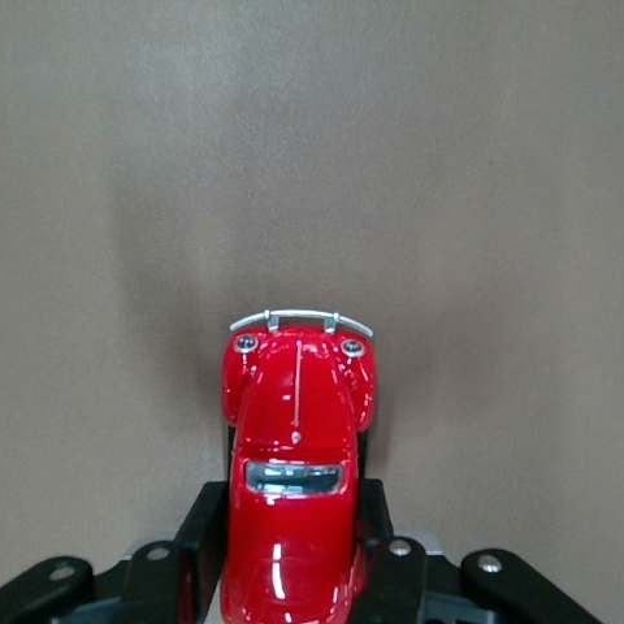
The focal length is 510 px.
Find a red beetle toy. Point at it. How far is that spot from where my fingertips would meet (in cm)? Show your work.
Where the fingertips would meet: at (293, 508), depth ≈ 16.4 cm
Red beetle toy: at (299, 377), depth ≈ 13.6 cm
Forward = object depth - fingertip depth = 13.6 - 16.4 = -2.8 cm
Right of the fingertips ≈ 0.3 cm
Down from the fingertips ≈ -4.6 cm
Total distance = √(forward² + right² + down²) = √((-2.8)² + 0.3² + (-4.6)²) = 5.4 cm
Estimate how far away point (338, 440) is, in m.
0.135
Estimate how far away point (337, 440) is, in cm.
13.5
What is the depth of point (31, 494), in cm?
16.5
